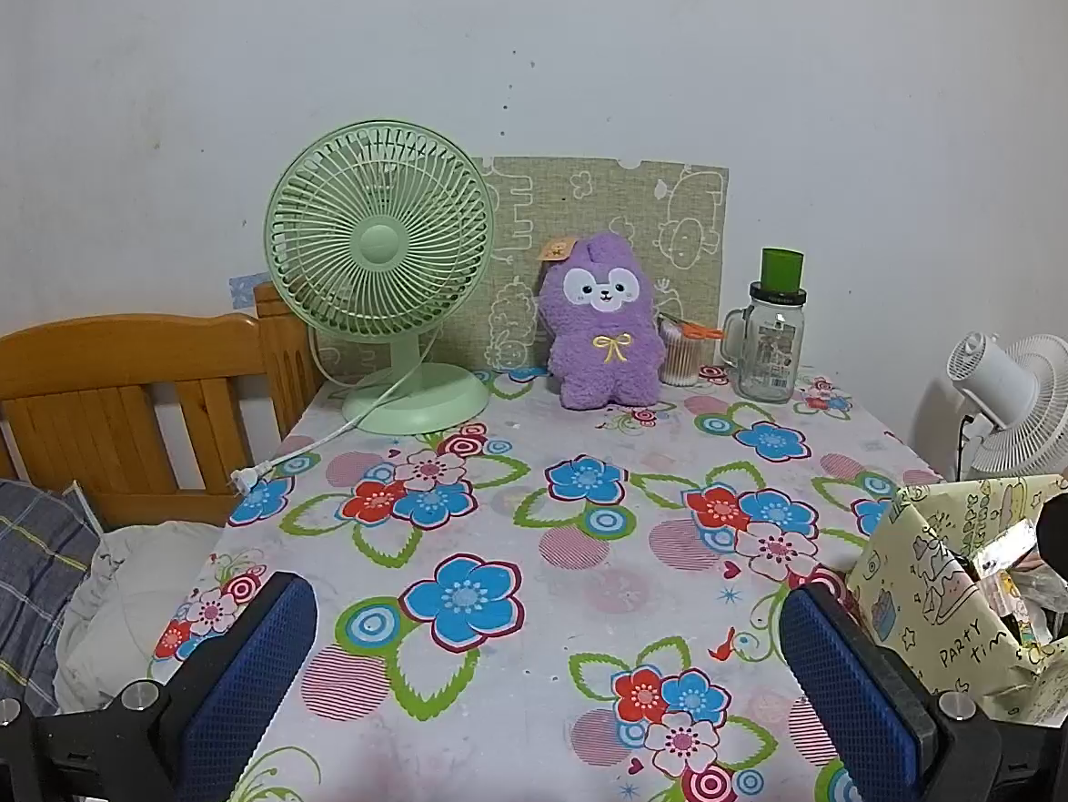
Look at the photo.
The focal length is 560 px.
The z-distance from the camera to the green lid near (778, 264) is 0.602 meters.
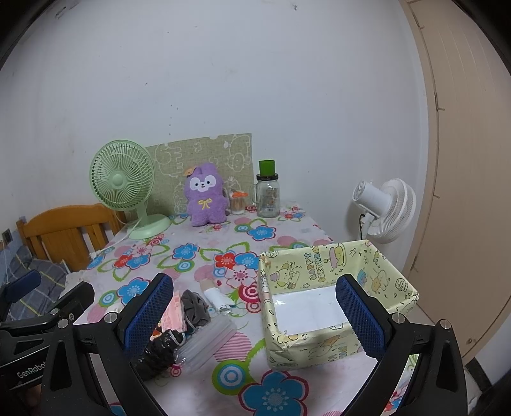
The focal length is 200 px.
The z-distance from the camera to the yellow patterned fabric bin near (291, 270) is 0.304 meters.
